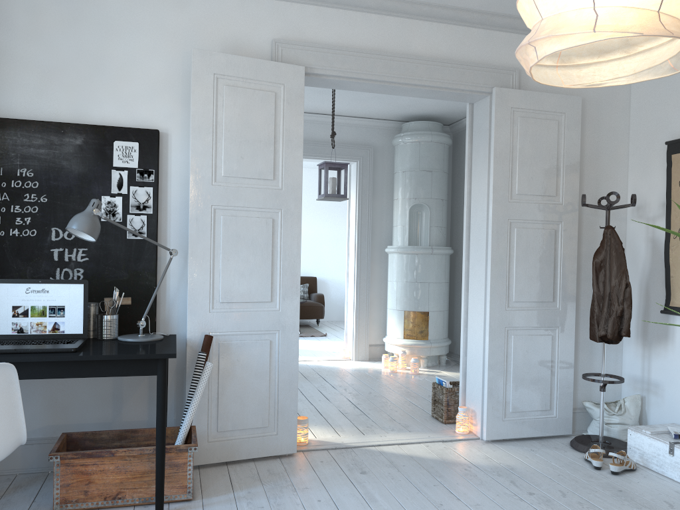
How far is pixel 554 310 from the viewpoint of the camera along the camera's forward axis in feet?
13.2

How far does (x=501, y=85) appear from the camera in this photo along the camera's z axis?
12.9 ft

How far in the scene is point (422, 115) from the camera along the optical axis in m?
6.59

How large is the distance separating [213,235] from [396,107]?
3559 mm

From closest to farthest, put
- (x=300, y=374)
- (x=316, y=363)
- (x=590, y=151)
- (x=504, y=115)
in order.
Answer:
(x=504, y=115), (x=590, y=151), (x=300, y=374), (x=316, y=363)

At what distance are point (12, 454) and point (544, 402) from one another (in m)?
3.27

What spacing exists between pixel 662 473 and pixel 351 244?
424 centimetres

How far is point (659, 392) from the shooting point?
3.95 meters

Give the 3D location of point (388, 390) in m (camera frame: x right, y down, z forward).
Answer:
(0.44, 1.14, 5.40)

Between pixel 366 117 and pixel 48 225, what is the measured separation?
4315 mm

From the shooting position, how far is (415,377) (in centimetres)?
598

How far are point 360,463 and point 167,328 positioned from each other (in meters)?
1.38

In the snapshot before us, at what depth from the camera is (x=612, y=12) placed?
39.3 inches

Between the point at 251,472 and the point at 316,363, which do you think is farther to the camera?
the point at 316,363

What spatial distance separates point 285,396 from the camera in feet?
11.6

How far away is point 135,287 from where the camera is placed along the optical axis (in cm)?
331

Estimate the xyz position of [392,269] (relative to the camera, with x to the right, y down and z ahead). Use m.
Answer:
(0.59, 0.04, 6.64)

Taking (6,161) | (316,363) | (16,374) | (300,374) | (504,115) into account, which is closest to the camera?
(16,374)

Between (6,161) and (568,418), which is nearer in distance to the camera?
(6,161)

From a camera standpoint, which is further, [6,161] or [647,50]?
[6,161]

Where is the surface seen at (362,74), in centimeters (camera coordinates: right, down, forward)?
(14, -119, 366)

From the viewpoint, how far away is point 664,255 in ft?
12.7

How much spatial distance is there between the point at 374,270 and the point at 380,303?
1.30 feet
